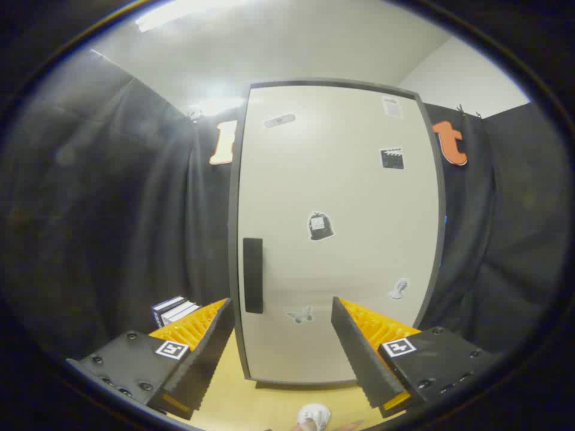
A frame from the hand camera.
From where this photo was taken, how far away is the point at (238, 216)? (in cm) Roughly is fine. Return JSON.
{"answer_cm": 30}

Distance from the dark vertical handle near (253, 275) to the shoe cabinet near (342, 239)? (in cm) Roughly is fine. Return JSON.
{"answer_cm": 15}

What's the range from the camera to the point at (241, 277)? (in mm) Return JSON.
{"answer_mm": 290}

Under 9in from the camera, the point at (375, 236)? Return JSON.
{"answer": false}

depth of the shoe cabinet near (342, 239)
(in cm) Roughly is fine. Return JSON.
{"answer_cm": 28}

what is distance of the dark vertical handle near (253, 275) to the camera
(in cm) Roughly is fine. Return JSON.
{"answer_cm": 28}

